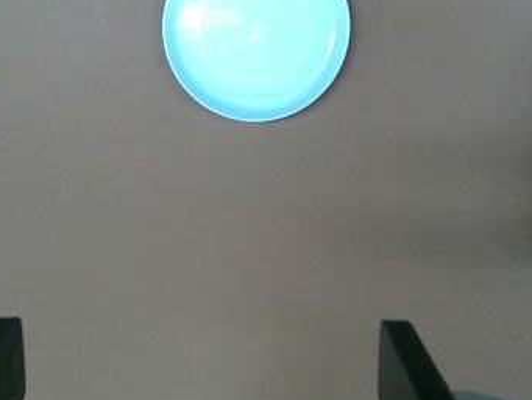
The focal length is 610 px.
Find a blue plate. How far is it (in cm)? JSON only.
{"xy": [258, 25], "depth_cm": 61.0}
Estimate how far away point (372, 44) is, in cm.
60.7
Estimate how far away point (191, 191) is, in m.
0.639
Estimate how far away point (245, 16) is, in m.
0.610
